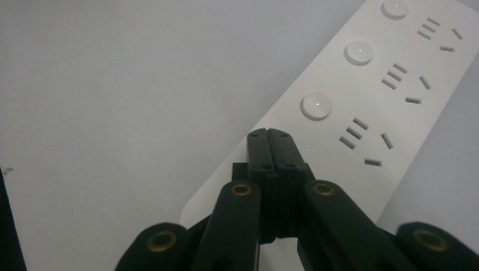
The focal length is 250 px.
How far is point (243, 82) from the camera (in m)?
0.16
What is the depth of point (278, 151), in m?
0.08
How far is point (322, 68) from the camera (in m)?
0.13
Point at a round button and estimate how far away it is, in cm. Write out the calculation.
Position in the image: (315, 107)
Edge pixels: (301, 106), (330, 106)
Size in pixels = 330 - 301 = 29 px
Real size ≈ 1.4 cm
Distance from the camera = focal length · real size / size in pixels = 250 · 1.4 / 29 = 12.1 cm
